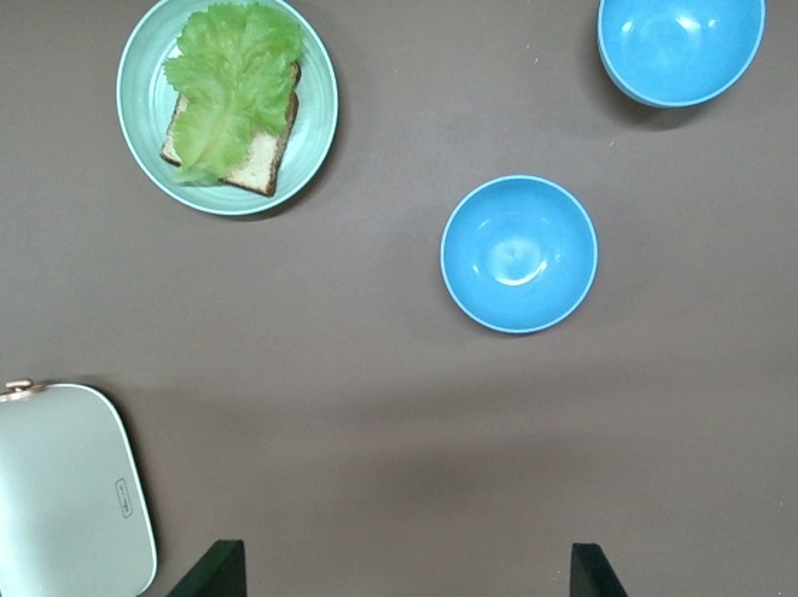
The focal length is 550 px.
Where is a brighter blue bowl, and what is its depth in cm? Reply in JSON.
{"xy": [673, 53], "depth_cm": 49.0}
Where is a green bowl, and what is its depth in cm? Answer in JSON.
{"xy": [145, 95], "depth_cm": 50.3}
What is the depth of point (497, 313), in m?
0.511
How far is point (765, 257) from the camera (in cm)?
51.8
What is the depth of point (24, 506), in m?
0.413
